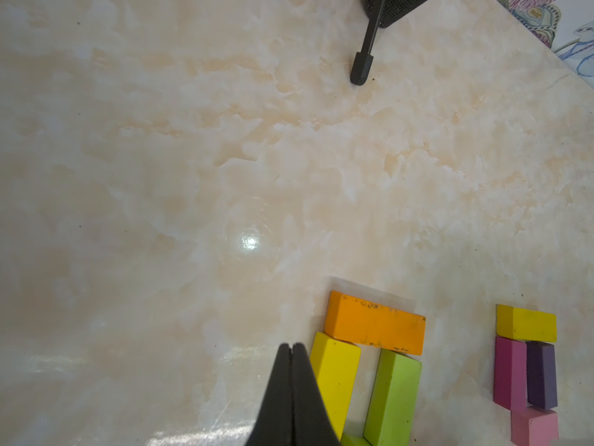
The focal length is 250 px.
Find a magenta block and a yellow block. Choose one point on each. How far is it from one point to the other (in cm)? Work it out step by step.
Magenta block: at (510, 350), depth ≈ 24.7 cm
Yellow block: at (522, 324), depth ≈ 25.7 cm
Gap in the image plane ≈ 3.0 cm
Depth gap = 25.7 − 24.7 = 1.0 cm
Distance = √(gap in the image plane² + depth gap²) = √(3.0² + 1.0²) = 3.2 cm
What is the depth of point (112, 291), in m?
0.13
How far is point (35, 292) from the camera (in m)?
0.12
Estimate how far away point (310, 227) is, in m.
0.18
